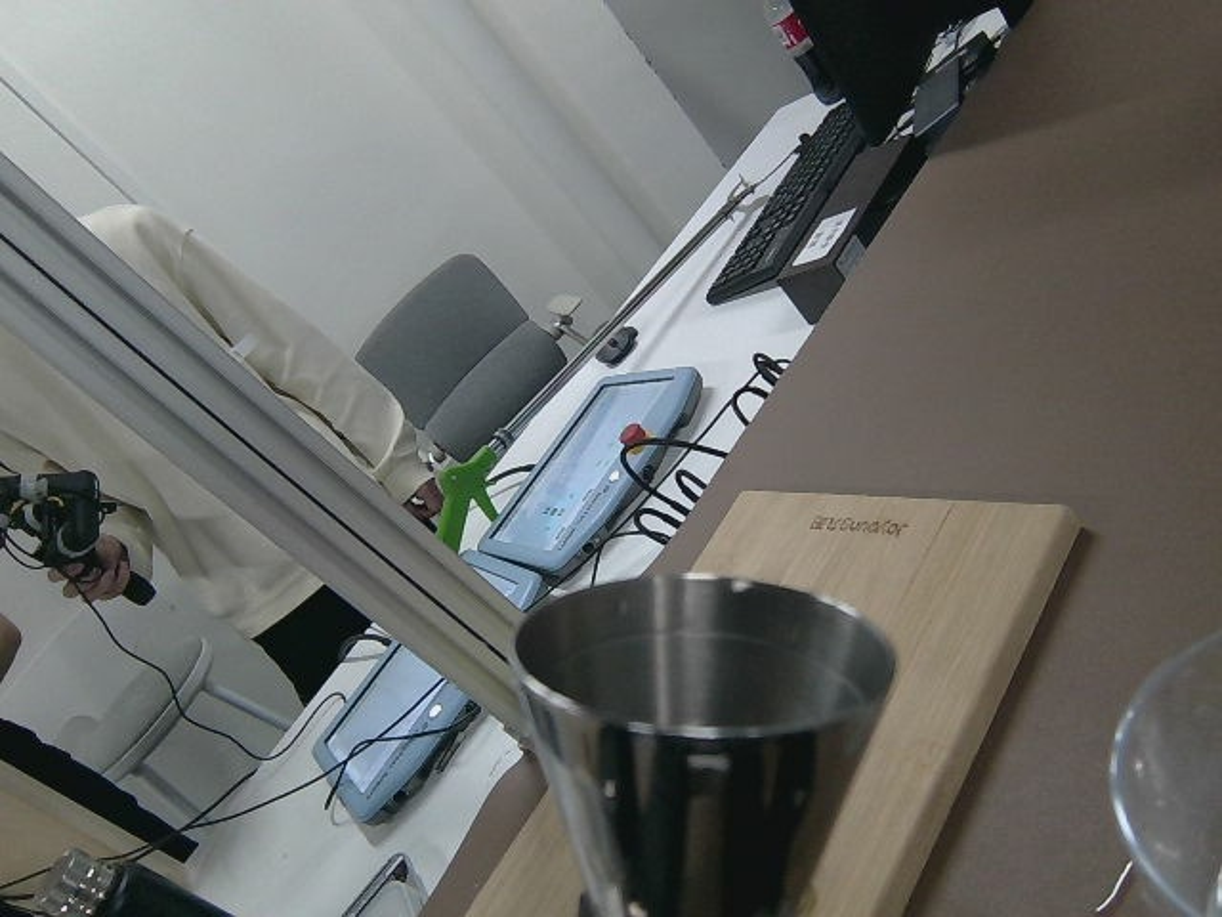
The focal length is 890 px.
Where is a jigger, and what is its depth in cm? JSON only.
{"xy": [718, 755], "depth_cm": 18.5}
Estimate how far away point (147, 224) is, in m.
1.355
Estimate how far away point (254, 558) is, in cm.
139.2
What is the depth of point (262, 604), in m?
1.405
